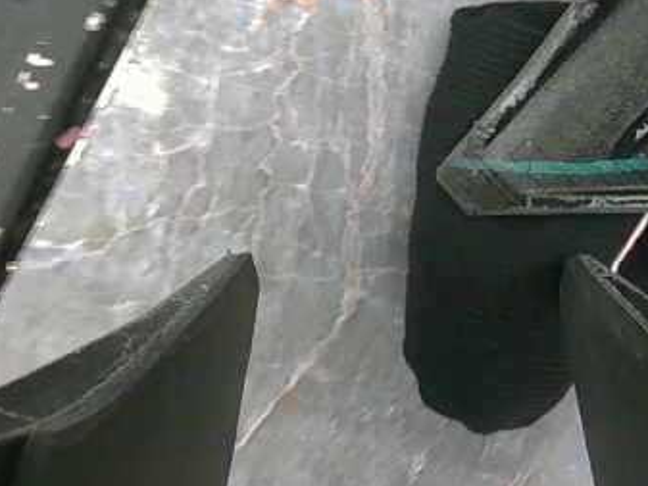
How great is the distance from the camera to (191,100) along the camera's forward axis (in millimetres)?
172

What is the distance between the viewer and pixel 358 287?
189mm

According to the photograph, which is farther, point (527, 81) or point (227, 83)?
point (227, 83)

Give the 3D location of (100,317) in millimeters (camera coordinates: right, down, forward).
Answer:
(-52, 17, 188)

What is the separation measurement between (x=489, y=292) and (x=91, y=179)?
9.3cm

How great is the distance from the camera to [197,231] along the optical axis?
18.2 centimetres

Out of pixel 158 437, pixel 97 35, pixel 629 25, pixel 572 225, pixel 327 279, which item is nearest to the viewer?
pixel 158 437

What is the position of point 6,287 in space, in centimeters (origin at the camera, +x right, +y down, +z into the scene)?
(-7.3, 1.0, 18.5)

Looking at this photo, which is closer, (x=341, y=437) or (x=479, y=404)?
(x=479, y=404)

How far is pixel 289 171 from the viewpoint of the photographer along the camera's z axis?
179 mm

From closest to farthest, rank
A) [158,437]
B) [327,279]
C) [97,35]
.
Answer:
1. [158,437]
2. [97,35]
3. [327,279]

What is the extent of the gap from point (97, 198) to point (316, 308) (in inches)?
2.26

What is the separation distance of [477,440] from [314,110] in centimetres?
10.0

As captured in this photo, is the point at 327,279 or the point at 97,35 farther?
the point at 327,279

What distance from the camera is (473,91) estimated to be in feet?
0.50

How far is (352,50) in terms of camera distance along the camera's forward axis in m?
0.17

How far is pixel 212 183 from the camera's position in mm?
179

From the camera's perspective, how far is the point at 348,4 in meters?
0.17

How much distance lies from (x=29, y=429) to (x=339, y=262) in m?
0.12

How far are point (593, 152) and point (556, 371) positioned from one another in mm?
50

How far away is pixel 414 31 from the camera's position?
0.17m

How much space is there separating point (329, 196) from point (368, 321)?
3.4cm

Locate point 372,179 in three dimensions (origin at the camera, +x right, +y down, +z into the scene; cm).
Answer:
(1.2, -1.5, 18.0)
